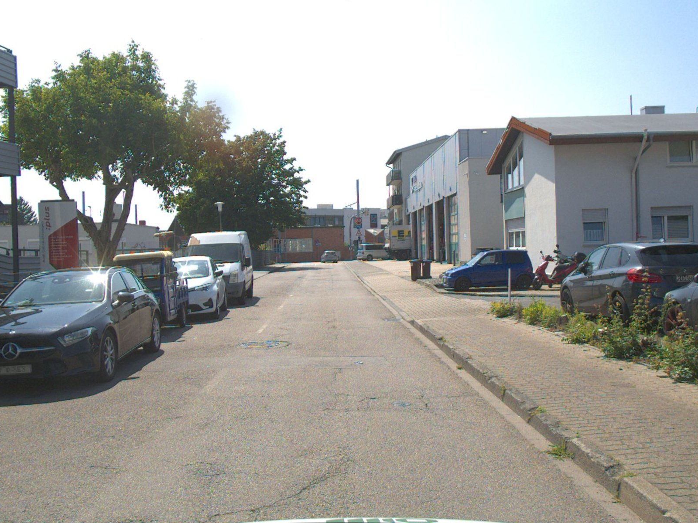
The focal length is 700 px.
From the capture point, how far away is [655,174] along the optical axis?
89.8ft

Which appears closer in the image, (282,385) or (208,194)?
(282,385)

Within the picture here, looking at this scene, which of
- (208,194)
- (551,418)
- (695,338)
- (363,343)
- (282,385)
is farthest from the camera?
(208,194)

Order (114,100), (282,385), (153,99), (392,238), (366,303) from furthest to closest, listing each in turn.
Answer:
(392,238) > (153,99) > (114,100) > (366,303) > (282,385)

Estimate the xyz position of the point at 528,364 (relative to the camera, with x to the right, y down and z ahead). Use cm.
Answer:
(226, 123, 888)

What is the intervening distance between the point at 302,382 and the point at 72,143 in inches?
867

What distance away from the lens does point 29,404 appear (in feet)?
25.0

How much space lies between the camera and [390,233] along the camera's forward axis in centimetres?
7576

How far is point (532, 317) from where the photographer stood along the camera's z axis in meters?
13.7

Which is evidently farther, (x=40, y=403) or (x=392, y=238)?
(x=392, y=238)

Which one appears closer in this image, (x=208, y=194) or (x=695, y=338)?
(x=695, y=338)

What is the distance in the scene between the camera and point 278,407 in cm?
711

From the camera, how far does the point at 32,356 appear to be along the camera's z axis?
8262 mm

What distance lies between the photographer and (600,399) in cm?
661

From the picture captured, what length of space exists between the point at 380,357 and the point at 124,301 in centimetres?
383

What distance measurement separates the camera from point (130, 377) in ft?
30.0

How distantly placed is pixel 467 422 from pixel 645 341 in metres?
4.11

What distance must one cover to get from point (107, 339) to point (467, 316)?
9.28 meters

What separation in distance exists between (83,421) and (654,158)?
2579cm

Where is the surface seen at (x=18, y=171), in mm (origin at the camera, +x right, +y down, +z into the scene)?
(-11613, -3042, 24699)

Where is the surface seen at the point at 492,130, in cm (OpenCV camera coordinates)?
(947, -826, 4659)

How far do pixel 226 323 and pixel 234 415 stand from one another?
964 centimetres

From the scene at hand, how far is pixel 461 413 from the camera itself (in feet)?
22.3
